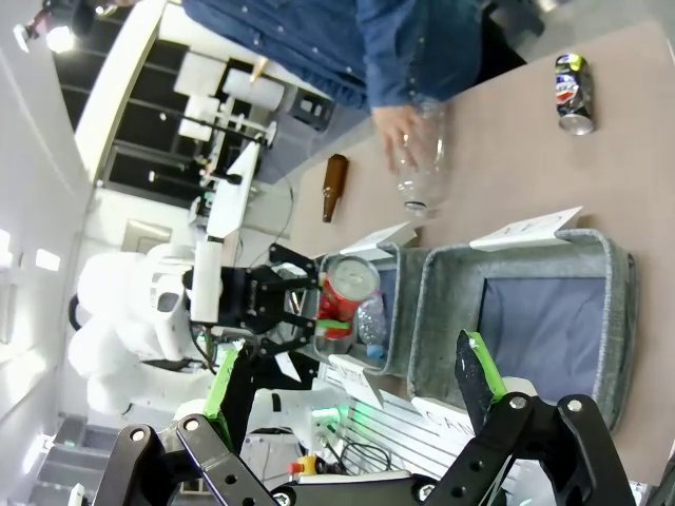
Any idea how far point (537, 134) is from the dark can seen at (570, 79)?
approx 4.4 in

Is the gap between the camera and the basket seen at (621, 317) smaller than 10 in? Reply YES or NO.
NO

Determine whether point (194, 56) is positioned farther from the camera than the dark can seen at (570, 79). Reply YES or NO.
YES

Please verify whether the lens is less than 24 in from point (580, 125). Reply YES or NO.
YES

